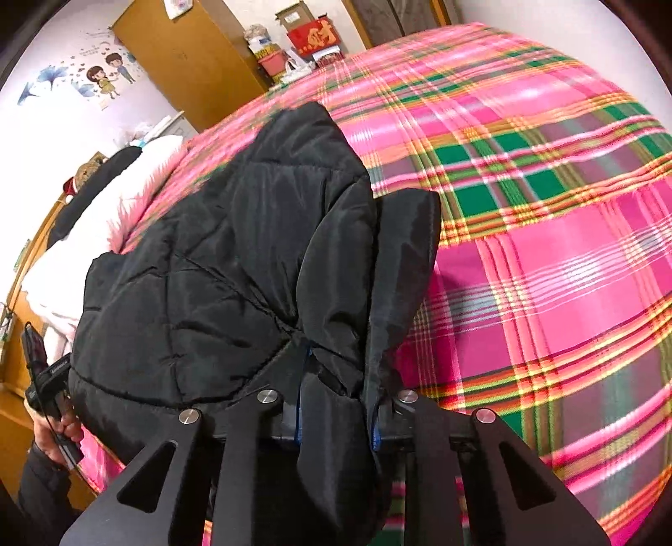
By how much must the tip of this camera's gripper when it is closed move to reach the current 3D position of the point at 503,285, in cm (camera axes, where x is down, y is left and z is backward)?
(-3.4, -12.0, -2.7)

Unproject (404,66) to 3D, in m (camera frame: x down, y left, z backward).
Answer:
(-0.513, -0.168, -0.439)

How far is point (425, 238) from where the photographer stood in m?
0.115

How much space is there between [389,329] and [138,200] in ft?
3.338

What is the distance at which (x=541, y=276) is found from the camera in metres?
0.143

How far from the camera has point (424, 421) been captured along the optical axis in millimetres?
66

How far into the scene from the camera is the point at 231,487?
0.134 ft

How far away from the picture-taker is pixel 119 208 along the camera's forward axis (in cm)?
64.2

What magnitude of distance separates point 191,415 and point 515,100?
0.450 metres

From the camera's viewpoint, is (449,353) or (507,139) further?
(507,139)

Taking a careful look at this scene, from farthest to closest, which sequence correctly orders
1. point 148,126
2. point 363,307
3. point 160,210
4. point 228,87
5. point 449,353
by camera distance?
point 228,87, point 148,126, point 160,210, point 449,353, point 363,307

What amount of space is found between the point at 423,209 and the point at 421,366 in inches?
4.04

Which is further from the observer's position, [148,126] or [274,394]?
[148,126]

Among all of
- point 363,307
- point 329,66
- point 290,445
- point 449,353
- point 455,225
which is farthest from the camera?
point 329,66

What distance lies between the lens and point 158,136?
3.503ft

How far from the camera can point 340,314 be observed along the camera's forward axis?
0.110 meters

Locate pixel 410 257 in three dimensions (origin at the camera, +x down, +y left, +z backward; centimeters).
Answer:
(-1.1, -3.4, -11.1)

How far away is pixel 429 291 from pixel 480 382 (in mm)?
78

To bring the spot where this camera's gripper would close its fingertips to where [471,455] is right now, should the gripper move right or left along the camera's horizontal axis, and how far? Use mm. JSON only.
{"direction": "right", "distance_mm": 39}

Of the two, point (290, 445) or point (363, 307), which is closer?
point (290, 445)

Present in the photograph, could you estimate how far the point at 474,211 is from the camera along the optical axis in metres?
0.195

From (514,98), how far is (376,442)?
42.4cm

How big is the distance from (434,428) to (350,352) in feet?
0.159

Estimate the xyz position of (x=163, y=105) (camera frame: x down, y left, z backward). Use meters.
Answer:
(-1.583, 1.535, -1.518)

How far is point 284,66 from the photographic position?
1650mm

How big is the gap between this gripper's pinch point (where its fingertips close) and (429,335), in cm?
7.6

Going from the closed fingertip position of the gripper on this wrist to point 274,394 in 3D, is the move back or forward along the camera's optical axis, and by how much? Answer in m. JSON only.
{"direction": "back", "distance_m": 0.049}
